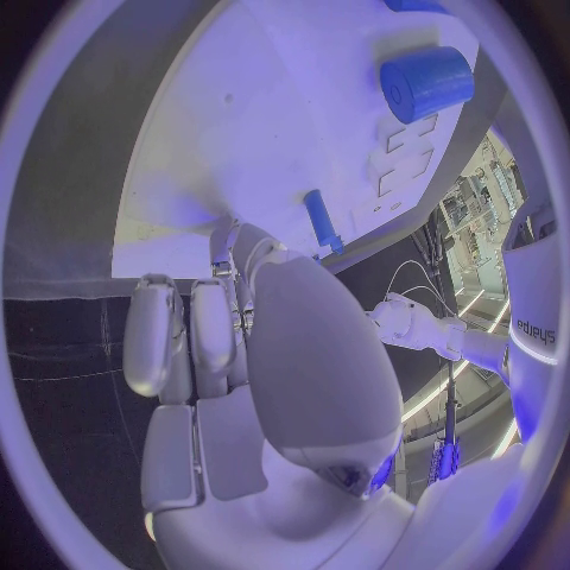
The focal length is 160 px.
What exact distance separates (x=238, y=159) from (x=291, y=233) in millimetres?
131

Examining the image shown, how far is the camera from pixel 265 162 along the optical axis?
0.102 meters

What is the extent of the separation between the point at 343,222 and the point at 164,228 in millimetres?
236

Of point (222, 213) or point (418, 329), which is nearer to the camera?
point (222, 213)

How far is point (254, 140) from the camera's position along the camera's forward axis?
8.4cm

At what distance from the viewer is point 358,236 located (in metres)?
0.328

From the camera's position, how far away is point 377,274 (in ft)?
2.254

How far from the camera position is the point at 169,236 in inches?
5.09

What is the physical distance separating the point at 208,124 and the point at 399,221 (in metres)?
0.468

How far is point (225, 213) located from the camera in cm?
13.4

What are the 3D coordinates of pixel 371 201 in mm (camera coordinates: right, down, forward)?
(128, -93, 192)

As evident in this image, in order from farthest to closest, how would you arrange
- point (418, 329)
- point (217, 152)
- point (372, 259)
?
point (372, 259) → point (418, 329) → point (217, 152)

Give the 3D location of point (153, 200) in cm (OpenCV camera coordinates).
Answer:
(-9.0, -4.8, 8.8)

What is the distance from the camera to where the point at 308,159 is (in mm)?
110

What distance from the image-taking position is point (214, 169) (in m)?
0.092

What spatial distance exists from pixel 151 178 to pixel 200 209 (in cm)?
4.8

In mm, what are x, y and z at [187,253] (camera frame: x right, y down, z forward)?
(-107, -28, 166)

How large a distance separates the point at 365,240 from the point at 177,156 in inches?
18.08

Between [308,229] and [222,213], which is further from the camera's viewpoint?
[308,229]

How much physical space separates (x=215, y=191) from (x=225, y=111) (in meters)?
0.055

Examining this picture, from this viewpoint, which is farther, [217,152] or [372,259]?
[372,259]

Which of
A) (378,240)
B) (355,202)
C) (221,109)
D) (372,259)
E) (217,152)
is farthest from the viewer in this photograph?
(372,259)

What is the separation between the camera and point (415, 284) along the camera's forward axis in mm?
615
